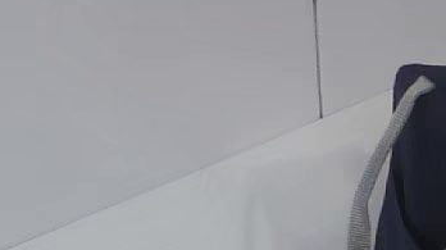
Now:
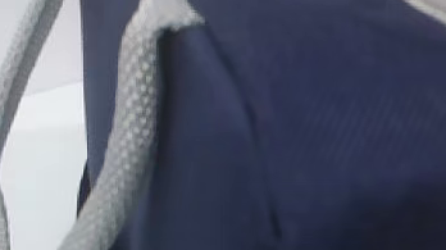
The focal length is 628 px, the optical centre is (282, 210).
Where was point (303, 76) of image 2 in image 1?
out of view
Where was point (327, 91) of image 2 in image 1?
out of view
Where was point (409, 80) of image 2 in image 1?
out of view
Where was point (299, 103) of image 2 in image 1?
out of view
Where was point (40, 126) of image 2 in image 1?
[300, 159]
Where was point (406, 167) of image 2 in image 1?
out of view
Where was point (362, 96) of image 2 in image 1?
out of view
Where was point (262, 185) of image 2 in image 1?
out of view
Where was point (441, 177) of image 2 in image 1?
out of view
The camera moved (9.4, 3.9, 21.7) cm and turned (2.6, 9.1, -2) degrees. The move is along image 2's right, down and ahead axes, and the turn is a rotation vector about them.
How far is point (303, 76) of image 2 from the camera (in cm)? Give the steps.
Match in image 1: out of view, so can't triangulate
Depth by eye ≈ 11.3 cm
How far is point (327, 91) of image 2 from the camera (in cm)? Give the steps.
Match in image 1: out of view, so can't triangulate
Depth by eye ≈ 11.0 cm
